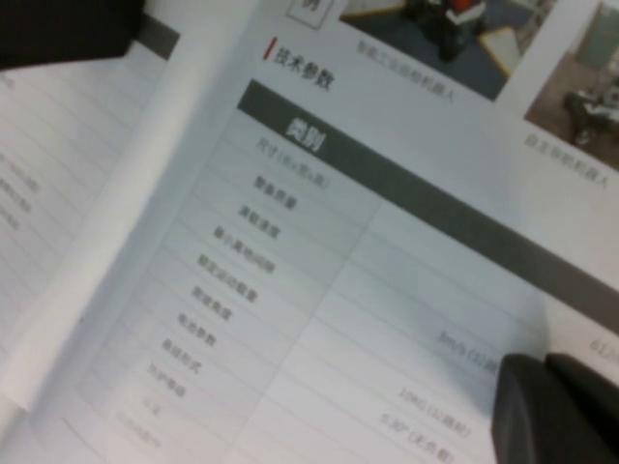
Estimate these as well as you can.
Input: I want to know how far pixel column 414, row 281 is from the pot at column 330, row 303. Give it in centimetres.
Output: not in this picture
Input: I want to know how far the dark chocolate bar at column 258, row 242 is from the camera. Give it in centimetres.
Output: not in this picture
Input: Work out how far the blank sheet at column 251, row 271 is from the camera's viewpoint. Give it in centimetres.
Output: not in view
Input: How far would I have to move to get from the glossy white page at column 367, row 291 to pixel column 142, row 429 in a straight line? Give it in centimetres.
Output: 7.1
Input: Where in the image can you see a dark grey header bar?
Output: column 406, row 193
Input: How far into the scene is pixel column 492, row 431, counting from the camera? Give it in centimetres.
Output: 12.1
